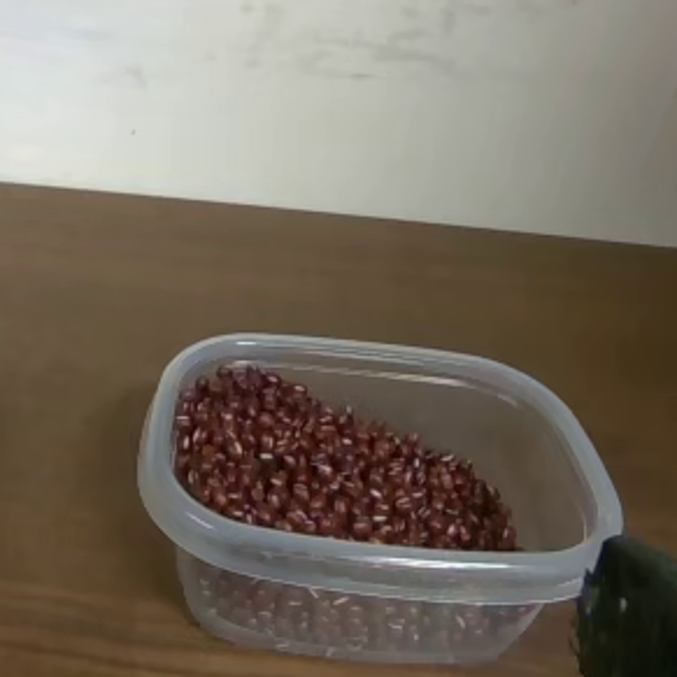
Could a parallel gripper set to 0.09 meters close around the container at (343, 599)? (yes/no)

no

